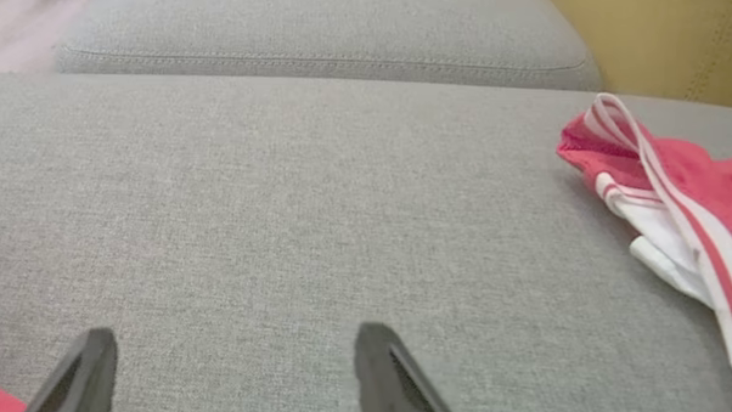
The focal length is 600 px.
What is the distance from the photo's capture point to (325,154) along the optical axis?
32.2 cm

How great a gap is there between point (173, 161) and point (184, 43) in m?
0.34

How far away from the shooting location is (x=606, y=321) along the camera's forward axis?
24.2 cm

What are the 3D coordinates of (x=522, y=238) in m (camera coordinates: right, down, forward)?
(0.066, 0.015, 0.279)

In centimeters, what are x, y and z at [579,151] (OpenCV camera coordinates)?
(9.8, -2.4, 31.8)

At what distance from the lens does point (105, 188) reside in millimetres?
266

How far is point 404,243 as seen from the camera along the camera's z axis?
10.37 inches

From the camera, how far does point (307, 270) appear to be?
239mm

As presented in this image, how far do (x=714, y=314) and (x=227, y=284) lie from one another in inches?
7.33

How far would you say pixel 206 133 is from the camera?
32.7cm

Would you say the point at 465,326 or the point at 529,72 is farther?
the point at 529,72

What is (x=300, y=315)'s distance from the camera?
0.22m

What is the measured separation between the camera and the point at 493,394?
0.20 metres

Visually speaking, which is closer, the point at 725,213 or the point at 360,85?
the point at 725,213

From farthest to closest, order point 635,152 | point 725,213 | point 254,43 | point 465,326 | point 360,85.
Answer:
point 254,43 > point 360,85 > point 635,152 > point 725,213 > point 465,326

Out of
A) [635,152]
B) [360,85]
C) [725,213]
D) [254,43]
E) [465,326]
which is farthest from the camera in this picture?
[254,43]

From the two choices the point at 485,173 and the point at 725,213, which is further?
the point at 485,173

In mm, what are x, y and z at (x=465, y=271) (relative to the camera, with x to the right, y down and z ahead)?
(39, 27, 254)

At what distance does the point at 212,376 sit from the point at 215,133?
17.2 cm

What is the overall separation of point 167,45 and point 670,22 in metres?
0.46

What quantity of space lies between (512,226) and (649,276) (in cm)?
5.6

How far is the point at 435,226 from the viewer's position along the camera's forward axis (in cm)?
27.6

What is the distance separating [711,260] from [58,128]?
1.009ft
